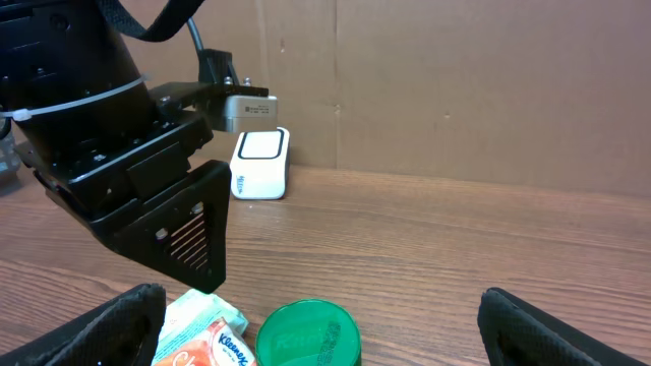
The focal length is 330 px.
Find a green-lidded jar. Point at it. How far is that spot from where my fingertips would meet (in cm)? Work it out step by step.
Where the fingertips would meet: pixel (321, 302), depth ≈ 9.5 cm
Green-lidded jar: pixel (308, 334), depth ≈ 20.8 cm
Forward = object depth − fingertip depth = 20.8 − 9.5 = 11.3 cm
Right of the fingertips ≈ -0.9 cm
Down from the fingertips ≈ 6.2 cm
Straight-line distance = √(forward² + right² + down²) = √(11.3² + (-0.9)² + 6.2²) = 12.9 cm
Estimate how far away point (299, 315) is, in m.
0.223
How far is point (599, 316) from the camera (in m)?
0.317
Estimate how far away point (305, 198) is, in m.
0.547
